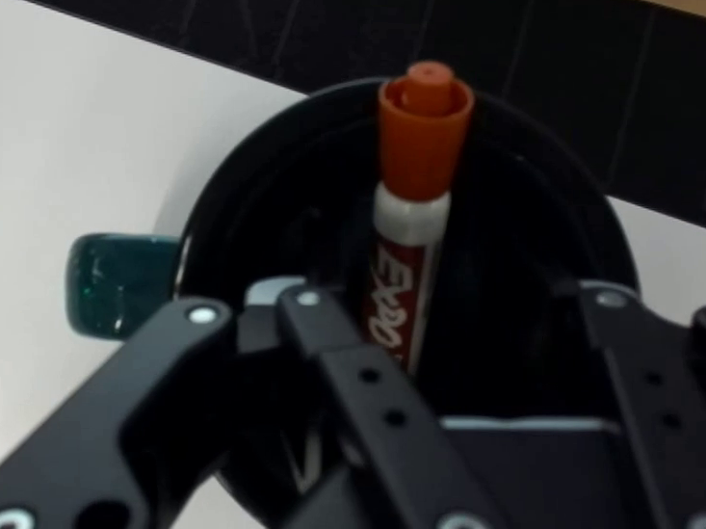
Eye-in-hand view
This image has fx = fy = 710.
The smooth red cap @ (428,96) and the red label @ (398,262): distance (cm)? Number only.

4.3

